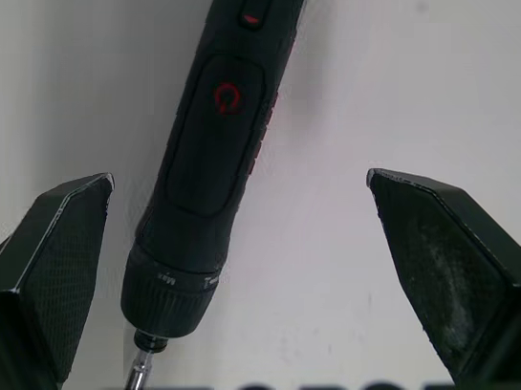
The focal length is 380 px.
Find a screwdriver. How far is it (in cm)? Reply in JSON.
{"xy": [178, 255], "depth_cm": 13.0}
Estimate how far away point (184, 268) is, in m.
0.131
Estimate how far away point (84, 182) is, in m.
0.089
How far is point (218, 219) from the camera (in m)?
0.128
